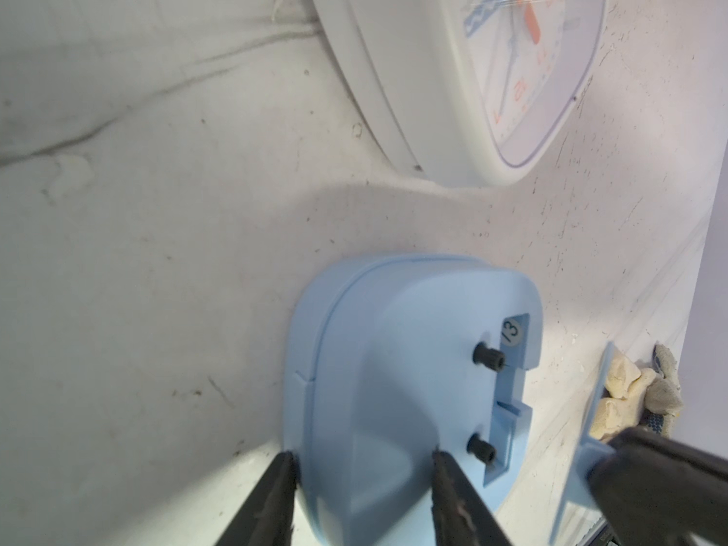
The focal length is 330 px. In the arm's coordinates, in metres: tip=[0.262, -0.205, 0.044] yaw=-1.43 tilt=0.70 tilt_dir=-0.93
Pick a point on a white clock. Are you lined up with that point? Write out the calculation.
White clock: pixel (466, 75)
Spot straight below the gripper: (366, 471)
Error right in the picture ≈ 0.016 m
Error up in the picture ≈ 0.098 m
Picture right, in the arm's axes = (cos(yaw), sin(yaw)) = (cos(-1.43), sin(-1.43)) = (0.140, -0.990)
Picture up, in the arm's axes = (-sin(yaw), cos(yaw)) = (0.990, 0.140)
Move = error right * picture right + error up * picture up = 0.016 * (0.140, -0.990) + 0.098 * (0.990, 0.140) = (0.099, -0.002) m
Goal = tip + move = (0.262, -0.205) + (0.099, -0.002) = (0.361, -0.207) m
Length of the move = sqrt(0.099^2 + (-0.002)^2) = 0.099 m
Lined up (within 0.02 m)? 0.099 >= 0.02, so no
